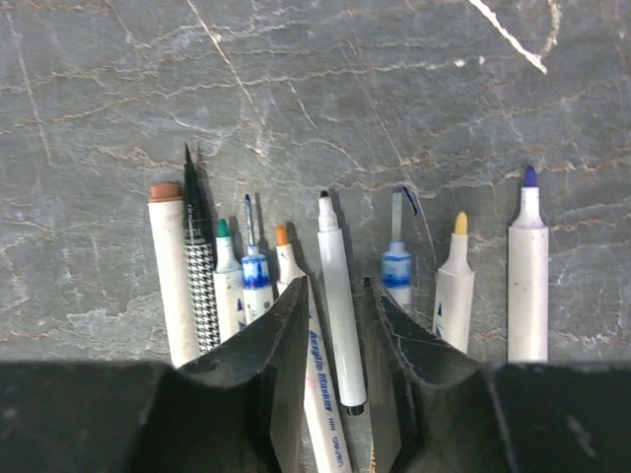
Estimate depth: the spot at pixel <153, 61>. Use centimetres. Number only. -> 17
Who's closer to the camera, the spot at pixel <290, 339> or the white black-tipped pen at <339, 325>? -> spot at pixel <290, 339>
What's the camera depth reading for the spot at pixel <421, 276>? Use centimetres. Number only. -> 15
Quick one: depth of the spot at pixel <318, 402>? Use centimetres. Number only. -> 16
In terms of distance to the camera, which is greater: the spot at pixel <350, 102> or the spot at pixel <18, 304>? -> spot at pixel <18, 304>
